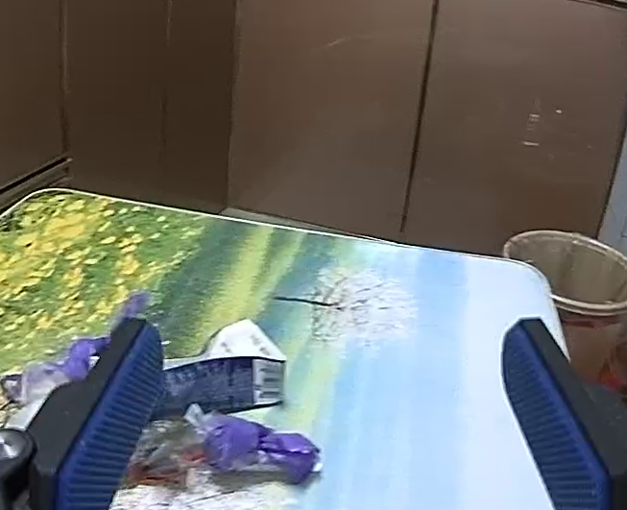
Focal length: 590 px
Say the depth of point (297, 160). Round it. 139 centimetres
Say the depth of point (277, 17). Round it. 124 centimetres
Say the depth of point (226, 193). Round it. 148 centimetres
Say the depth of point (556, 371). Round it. 10 centimetres
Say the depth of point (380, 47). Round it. 121 centimetres
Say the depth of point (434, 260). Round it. 60 centimetres
